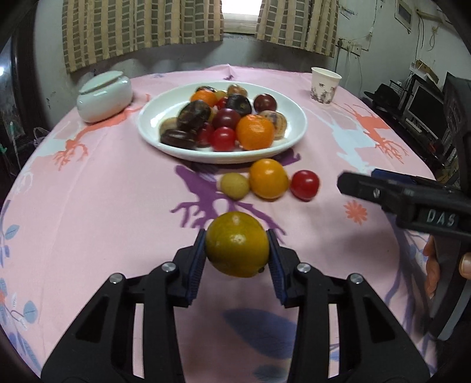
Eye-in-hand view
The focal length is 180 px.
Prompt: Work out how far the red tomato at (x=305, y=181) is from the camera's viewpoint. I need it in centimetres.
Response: 17.3

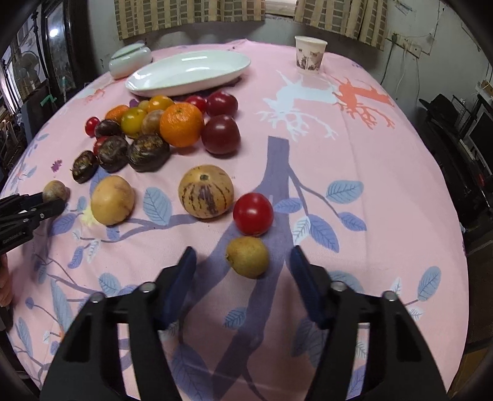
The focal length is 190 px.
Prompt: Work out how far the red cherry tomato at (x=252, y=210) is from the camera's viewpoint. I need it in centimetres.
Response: 12.9

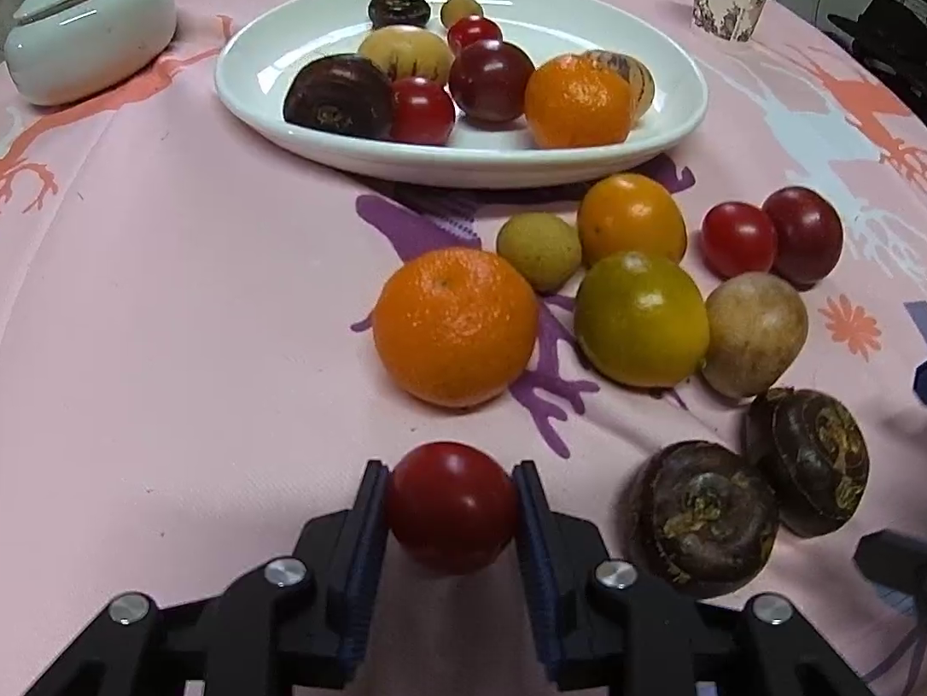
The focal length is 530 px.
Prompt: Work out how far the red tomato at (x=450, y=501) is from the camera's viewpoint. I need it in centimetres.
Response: 10.4

